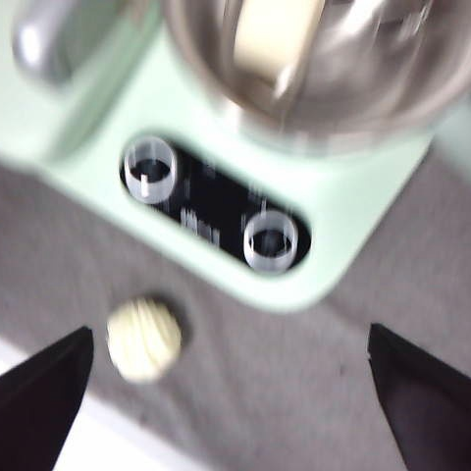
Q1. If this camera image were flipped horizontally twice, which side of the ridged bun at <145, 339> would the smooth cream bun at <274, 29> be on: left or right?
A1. Right.

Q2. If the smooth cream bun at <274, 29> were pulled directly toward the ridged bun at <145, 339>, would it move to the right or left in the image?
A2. Left.

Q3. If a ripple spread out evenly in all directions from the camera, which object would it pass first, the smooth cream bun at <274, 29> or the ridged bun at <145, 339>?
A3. The smooth cream bun.

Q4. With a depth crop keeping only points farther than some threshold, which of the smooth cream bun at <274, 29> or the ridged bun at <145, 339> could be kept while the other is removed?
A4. The ridged bun.

